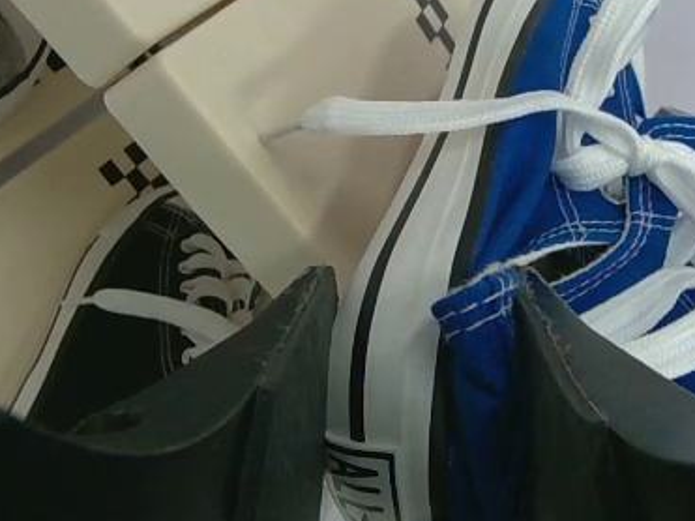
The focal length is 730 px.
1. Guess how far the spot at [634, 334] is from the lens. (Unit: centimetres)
About 18 cm from the camera.
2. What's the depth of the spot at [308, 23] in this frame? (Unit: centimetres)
The spot at [308, 23] sits about 23 cm away.
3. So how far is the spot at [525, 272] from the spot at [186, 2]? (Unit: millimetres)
Best guess: 113 mm.
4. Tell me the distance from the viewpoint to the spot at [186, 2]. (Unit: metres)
0.19 m.
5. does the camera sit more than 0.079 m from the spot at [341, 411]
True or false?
true
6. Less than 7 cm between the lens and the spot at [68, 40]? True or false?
false
